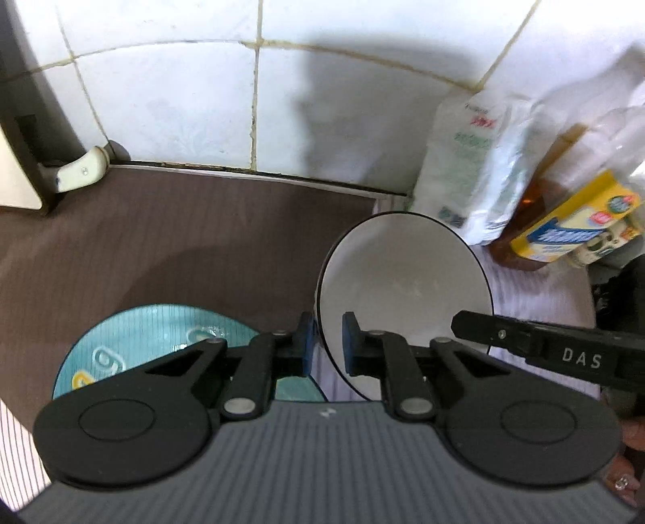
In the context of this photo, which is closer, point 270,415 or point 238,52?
point 270,415

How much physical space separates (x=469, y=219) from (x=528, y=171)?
0.064 meters

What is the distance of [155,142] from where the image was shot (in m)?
0.215

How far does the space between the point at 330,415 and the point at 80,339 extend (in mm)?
166

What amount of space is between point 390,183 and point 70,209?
30.0cm

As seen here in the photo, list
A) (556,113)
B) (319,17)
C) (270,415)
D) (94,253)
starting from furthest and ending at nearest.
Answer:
(94,253) → (556,113) → (319,17) → (270,415)

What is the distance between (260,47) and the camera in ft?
0.490

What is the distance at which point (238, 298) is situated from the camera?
0.205 m

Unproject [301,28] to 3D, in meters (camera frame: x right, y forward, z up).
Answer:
(-0.014, 0.138, 0.132)

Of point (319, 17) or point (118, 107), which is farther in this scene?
point (118, 107)

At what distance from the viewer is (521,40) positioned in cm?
12.0

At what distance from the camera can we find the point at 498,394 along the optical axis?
61mm

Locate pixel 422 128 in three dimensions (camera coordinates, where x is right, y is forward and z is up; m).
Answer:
(0.071, 0.204, 0.095)

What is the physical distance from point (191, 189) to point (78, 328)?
5.89 inches

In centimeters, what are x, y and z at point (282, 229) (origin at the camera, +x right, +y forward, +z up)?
(-3.5, 23.6, 2.0)

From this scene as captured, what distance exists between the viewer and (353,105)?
0.192 m

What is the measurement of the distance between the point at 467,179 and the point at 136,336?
0.754ft

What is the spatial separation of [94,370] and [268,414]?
15.6cm

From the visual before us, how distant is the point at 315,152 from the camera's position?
0.235 metres

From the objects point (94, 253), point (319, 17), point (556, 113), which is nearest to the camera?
point (319, 17)

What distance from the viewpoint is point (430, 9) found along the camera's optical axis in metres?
0.119

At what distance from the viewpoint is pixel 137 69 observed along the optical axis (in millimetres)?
148

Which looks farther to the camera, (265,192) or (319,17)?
(265,192)
